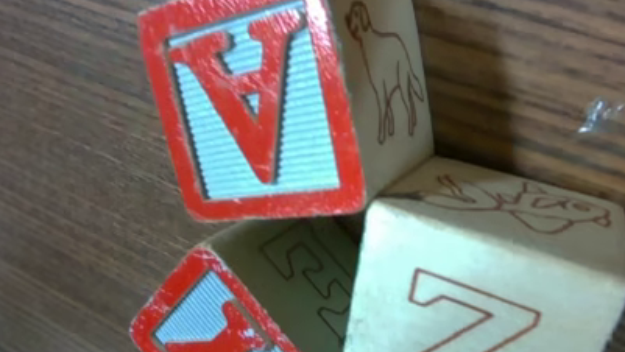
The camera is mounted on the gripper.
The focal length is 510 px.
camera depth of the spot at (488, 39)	7.7cm
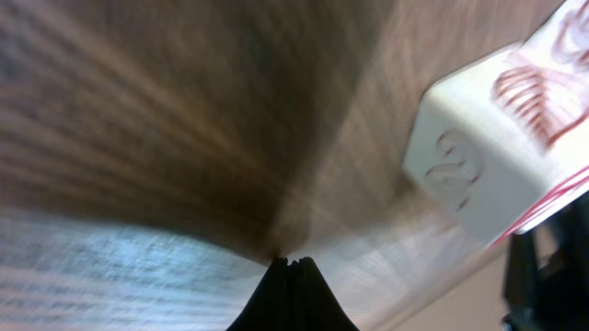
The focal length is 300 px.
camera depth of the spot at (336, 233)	10.1cm
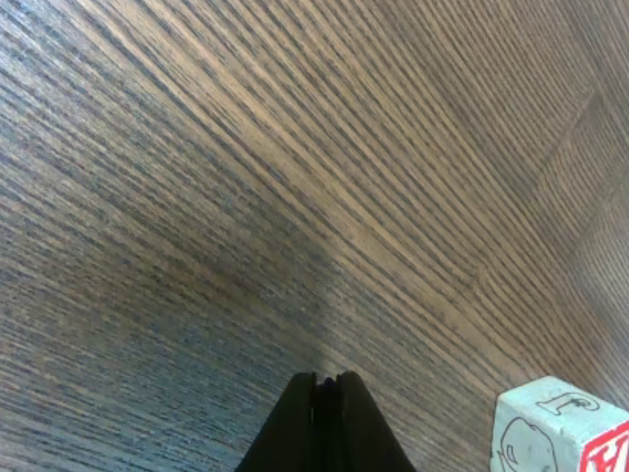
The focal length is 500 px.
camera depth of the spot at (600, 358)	19.1cm
